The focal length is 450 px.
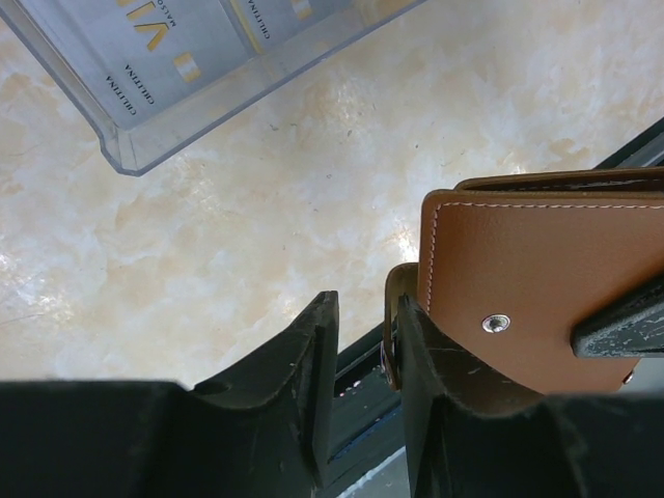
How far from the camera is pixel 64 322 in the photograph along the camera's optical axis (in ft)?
0.817

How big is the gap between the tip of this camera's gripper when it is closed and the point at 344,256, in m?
0.161

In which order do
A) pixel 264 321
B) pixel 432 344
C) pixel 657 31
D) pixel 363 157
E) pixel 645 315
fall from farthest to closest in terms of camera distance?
pixel 657 31 → pixel 264 321 → pixel 363 157 → pixel 645 315 → pixel 432 344

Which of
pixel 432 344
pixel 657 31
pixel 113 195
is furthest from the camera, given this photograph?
pixel 657 31

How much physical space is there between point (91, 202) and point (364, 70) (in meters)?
0.160

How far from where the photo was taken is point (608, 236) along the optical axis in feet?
0.358

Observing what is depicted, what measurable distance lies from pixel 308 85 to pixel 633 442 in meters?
0.242

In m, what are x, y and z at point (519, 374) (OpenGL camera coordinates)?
(0.066, -0.044, -0.154)

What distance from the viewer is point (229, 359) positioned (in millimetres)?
307

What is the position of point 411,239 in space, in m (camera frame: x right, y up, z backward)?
(0.059, 0.007, -0.327)

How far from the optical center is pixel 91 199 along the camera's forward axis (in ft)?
0.746

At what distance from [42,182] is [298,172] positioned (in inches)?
4.95

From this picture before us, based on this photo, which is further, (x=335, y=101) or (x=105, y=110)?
(x=335, y=101)

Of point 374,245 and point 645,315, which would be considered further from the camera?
point 374,245

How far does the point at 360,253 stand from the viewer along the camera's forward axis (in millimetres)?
313

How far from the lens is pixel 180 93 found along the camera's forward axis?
209 mm

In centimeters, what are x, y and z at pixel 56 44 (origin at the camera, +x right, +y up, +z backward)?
(-11.0, 8.2, -18.6)

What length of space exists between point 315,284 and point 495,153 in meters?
0.164

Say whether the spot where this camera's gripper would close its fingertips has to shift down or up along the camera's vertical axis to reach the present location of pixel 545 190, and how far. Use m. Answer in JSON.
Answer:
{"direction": "up", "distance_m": 0.034}

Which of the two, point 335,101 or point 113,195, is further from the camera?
point 335,101

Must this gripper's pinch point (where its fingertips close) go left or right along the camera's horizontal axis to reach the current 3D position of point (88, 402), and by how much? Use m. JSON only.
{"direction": "left", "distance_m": 0.029}

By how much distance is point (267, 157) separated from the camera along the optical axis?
254mm

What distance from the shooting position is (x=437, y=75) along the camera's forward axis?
0.902 feet

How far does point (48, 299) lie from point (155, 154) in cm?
9.4

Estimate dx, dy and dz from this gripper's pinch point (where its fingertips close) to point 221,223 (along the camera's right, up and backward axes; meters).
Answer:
(-0.073, 0.034, -0.112)

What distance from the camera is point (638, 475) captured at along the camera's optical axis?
0.028m

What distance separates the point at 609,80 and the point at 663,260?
294 mm
